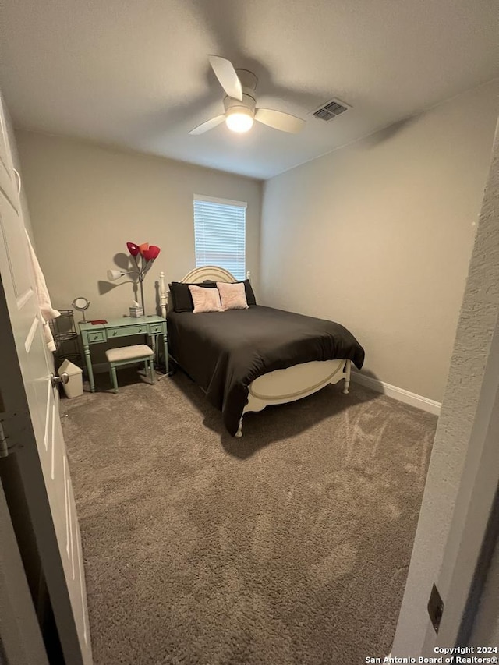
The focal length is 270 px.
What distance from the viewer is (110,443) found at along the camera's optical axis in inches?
79.1

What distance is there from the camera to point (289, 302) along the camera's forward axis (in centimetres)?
383

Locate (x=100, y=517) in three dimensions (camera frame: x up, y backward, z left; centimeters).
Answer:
(-100, -143, 80)

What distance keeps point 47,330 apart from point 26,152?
7.03 ft

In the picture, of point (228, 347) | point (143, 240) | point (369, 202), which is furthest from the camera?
point (143, 240)

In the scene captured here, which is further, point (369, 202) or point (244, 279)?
point (244, 279)

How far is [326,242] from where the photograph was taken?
3.17 metres

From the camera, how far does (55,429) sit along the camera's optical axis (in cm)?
100

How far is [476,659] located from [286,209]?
3923 millimetres

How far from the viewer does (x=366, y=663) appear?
0.94m

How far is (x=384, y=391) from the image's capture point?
2.79m

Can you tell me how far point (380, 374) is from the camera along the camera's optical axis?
9.27ft

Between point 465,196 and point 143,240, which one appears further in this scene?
point 143,240

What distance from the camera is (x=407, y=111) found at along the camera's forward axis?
219 cm

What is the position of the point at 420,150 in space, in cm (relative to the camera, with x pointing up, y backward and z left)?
(155, -225, -145)

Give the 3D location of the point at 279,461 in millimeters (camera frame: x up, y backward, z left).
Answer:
(-893, -1844, -208)

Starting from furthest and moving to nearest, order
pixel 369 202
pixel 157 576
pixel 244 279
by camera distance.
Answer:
pixel 244 279
pixel 369 202
pixel 157 576

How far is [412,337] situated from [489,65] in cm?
192

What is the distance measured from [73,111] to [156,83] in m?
0.89

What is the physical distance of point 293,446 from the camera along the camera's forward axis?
1.99 metres

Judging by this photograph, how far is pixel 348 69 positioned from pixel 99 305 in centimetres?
317

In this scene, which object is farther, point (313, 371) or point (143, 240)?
point (143, 240)

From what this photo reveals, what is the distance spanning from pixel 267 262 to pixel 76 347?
2.82 metres
